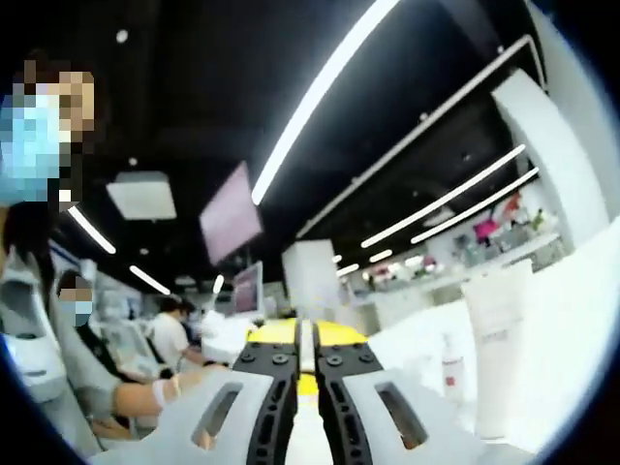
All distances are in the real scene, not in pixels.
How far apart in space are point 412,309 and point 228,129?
10.591 feet

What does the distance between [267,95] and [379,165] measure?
1795 millimetres

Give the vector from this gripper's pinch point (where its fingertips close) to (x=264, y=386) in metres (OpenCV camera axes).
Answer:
(-0.026, -0.003, -0.074)

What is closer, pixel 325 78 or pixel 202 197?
pixel 325 78

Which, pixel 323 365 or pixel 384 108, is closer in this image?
pixel 323 365

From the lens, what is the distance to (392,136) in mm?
2610

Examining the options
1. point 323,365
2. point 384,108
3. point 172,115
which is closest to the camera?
point 323,365

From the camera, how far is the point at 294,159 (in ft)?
9.220

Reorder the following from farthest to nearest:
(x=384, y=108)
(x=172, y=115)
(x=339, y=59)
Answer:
(x=384, y=108), (x=172, y=115), (x=339, y=59)

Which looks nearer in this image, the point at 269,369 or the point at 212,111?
the point at 269,369

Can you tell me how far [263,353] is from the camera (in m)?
0.075

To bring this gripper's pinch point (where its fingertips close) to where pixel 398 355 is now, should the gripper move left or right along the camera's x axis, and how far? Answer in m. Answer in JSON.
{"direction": "right", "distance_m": 0.238}

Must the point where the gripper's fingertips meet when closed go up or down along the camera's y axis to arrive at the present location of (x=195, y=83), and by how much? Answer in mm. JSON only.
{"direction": "up", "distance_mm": 1501}

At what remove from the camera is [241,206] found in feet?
3.026

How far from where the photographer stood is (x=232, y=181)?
980 mm

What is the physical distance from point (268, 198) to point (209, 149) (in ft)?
4.903

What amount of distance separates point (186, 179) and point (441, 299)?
3931 millimetres

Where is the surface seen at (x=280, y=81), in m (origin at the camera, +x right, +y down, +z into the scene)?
(-0.279, -1.516, 1.671)

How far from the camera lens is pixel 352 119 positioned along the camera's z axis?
7.555ft

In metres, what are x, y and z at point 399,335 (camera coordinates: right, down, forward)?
(0.344, 0.391, 0.648)

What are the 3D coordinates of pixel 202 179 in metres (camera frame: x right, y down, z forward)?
(-1.521, -0.752, 2.646)

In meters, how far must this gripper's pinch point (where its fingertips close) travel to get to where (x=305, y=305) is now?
4.196

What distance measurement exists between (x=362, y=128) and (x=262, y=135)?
132.7 centimetres

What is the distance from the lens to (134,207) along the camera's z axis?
7.174ft

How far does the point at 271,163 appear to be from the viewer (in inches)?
90.43

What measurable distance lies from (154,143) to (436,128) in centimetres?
374.3

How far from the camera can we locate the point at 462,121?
207.5 centimetres
